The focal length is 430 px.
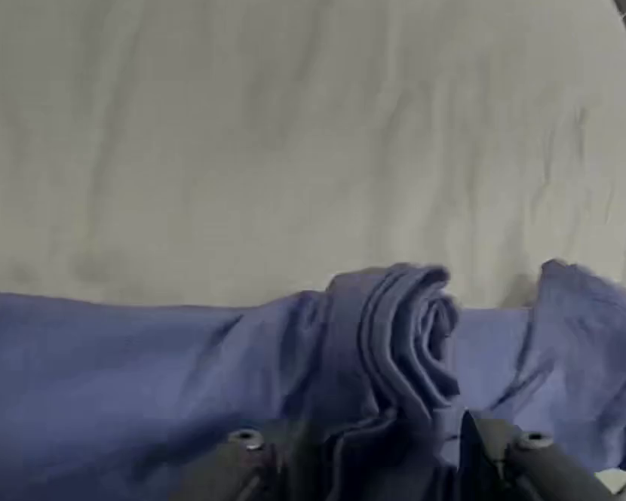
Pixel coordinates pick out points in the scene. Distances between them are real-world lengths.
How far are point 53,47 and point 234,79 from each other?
82 millimetres

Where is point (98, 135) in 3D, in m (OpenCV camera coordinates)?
(-0.083, -0.042, 0.149)

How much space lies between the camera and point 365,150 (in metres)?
0.217

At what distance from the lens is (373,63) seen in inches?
9.22

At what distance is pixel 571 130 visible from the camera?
0.367 m

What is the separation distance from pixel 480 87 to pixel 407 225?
0.151 meters

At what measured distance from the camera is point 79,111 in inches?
5.75

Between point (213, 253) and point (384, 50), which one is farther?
point (384, 50)

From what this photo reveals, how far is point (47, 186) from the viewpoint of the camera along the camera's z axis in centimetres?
13.6

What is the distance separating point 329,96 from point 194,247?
10.7 cm

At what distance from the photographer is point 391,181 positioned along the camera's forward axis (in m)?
0.222

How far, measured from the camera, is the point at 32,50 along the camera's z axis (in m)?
0.138

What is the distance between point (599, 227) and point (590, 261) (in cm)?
5.1

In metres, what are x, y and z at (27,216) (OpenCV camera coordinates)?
(-0.100, -0.010, 0.131)

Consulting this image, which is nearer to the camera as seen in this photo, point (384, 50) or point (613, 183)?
point (384, 50)

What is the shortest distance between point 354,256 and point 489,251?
10.7 centimetres

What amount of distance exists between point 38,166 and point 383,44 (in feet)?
0.664

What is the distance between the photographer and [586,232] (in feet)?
1.095

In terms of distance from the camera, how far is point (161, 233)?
15.6cm

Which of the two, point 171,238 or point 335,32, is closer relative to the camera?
point 171,238

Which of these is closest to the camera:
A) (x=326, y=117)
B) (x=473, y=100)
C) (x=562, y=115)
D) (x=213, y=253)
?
(x=213, y=253)

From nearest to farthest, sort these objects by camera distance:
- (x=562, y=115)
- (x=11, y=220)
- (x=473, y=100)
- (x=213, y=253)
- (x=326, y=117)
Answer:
1. (x=11, y=220)
2. (x=213, y=253)
3. (x=326, y=117)
4. (x=473, y=100)
5. (x=562, y=115)

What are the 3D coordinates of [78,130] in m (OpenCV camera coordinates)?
(-0.090, -0.043, 0.145)
